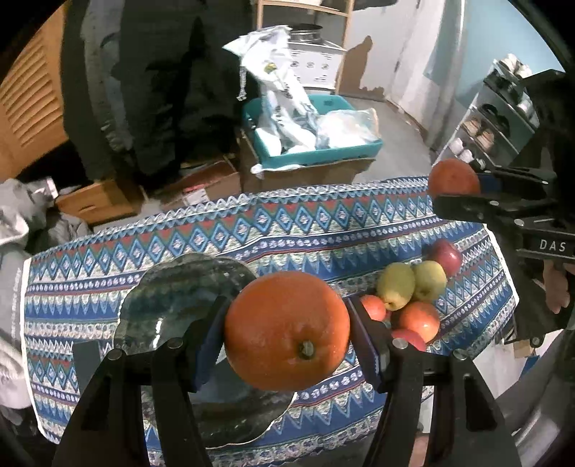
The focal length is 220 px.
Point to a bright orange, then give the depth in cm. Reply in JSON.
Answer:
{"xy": [287, 331], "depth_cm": 7.9}

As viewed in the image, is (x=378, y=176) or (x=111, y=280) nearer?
(x=111, y=280)

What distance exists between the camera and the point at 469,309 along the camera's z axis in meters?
0.315

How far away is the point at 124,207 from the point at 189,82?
1.700ft

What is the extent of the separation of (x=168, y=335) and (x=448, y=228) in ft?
1.923

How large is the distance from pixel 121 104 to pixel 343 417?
2.144 ft

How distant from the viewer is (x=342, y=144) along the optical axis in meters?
0.527

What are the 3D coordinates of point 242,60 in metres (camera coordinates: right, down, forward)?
(-0.085, -0.359, 0.318)

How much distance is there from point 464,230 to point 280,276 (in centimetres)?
54.7

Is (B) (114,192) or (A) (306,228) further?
(B) (114,192)

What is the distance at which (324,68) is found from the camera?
54.9 centimetres

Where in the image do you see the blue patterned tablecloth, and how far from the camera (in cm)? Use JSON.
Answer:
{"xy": [251, 234], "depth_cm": 32.1}

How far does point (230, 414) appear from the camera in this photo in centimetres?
21.2

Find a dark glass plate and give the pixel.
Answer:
[172,298]

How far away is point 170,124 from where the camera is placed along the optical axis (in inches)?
15.97

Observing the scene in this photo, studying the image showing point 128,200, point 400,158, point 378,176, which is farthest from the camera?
point 400,158

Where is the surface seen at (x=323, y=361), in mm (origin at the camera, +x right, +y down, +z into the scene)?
(15, 49, 80)

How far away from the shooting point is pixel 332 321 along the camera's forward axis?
86 mm

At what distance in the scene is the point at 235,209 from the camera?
13.65 inches

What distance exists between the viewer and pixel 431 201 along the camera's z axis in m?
0.432
